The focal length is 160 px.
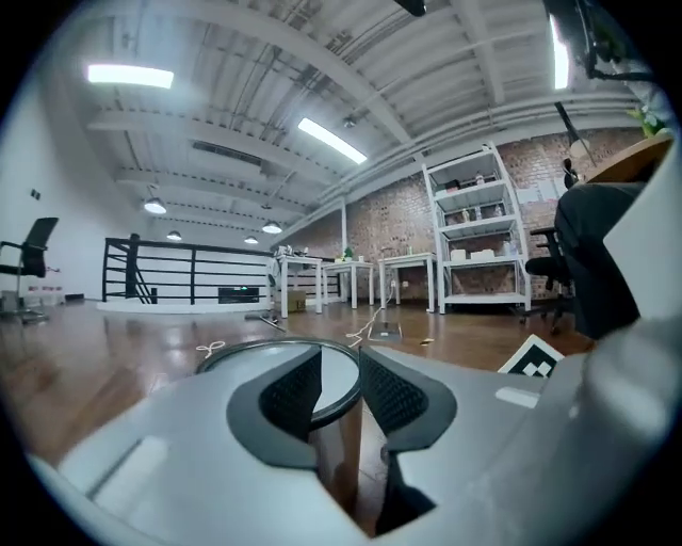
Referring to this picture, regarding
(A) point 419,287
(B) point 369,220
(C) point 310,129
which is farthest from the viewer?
(B) point 369,220

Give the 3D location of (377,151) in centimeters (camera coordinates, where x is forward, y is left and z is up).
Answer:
(269.1, -74.6, 228.1)

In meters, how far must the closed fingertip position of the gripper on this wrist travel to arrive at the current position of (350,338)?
1.09

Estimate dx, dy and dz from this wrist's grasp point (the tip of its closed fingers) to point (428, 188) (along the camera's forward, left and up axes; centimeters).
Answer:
(168.5, -114.7, 109.4)

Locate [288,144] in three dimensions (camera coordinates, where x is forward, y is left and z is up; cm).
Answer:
(247.9, 95.5, 231.5)

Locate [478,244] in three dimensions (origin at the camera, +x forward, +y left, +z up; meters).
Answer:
(1.821, -1.951, 0.334)

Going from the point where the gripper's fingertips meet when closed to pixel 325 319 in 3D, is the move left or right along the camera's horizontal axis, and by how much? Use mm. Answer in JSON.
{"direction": "left", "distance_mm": 166}

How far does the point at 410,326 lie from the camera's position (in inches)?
51.09

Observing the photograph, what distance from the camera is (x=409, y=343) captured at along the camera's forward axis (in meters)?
0.92

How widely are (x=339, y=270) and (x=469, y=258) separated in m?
2.10

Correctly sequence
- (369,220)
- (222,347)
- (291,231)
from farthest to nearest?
(291,231)
(369,220)
(222,347)

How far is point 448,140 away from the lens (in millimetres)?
1827

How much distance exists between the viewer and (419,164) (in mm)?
2463

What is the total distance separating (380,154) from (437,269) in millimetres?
2437

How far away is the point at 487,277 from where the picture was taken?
1.77m

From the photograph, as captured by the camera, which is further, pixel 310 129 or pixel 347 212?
pixel 347 212

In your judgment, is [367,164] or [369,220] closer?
[367,164]

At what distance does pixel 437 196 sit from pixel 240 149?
10.136 feet

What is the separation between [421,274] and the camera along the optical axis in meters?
2.48

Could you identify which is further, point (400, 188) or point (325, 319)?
point (400, 188)

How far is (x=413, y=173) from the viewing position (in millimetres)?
2556

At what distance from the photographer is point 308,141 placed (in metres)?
2.45

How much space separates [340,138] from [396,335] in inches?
96.62

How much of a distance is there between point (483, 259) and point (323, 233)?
3790 millimetres

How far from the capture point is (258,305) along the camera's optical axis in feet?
7.80

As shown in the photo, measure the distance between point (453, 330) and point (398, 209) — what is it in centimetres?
237.1

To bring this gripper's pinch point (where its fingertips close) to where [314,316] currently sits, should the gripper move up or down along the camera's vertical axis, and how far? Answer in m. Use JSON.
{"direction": "down", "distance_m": 0.541}
